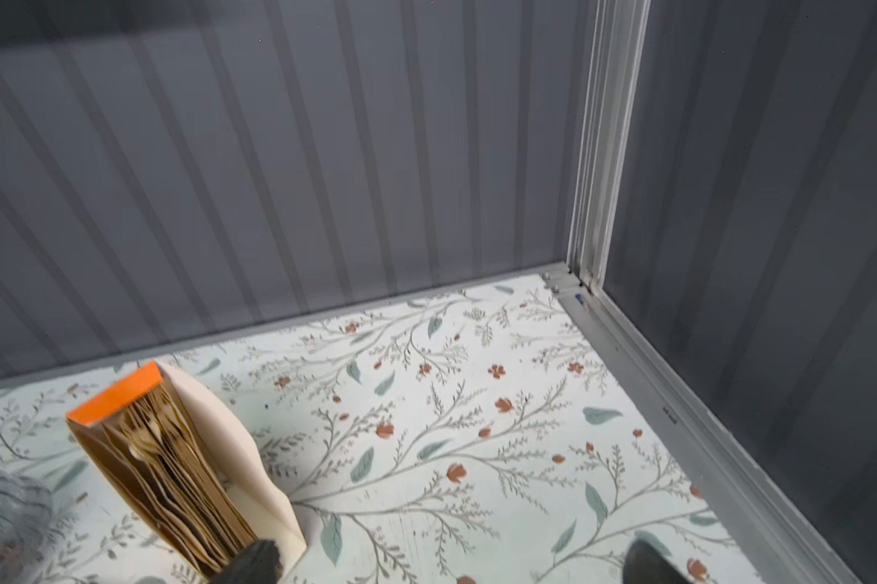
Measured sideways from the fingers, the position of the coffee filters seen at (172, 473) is 16 cm left.
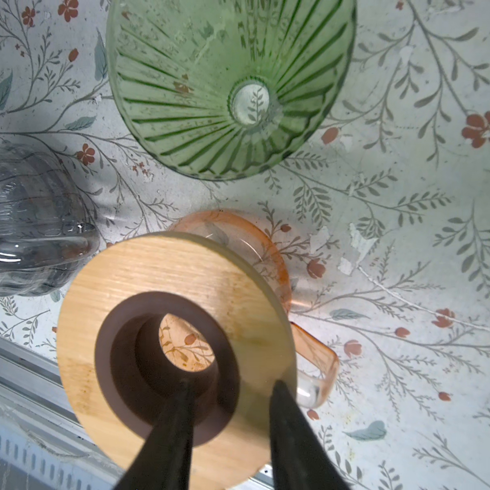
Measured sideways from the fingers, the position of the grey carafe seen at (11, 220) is 13 cm left.
